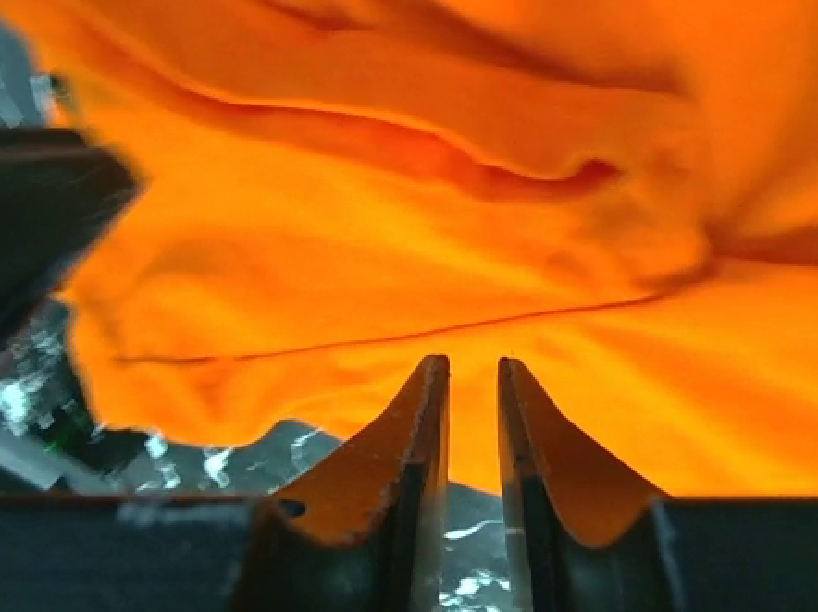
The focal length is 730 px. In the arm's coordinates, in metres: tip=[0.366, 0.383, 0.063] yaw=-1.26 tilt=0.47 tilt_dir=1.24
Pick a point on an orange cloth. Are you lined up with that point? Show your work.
Orange cloth: at (670, 113)
Going straight down, the gripper lands at: (528, 275)
Offset right in the picture ≈ 0.028 m
Offset up in the picture ≈ 0.045 m
Picture right, in the arm's axes = (cos(yaw), sin(yaw)) = (cos(-1.26), sin(-1.26)) = (0.306, -0.952)
Picture up, in the arm's axes = (-sin(yaw), cos(yaw)) = (0.952, 0.306)
Move = offset right * picture right + offset up * picture up = 0.028 * (0.306, -0.952) + 0.045 * (0.952, 0.306) = (0.051, -0.013) m
New position = tip + move = (0.366, 0.383) + (0.051, -0.013) = (0.417, 0.370) m
Distance to move = sqrt(0.051^2 + (-0.013)^2) = 0.053 m
Lined up (within 0.02 m)? 0.053 >= 0.02, so no
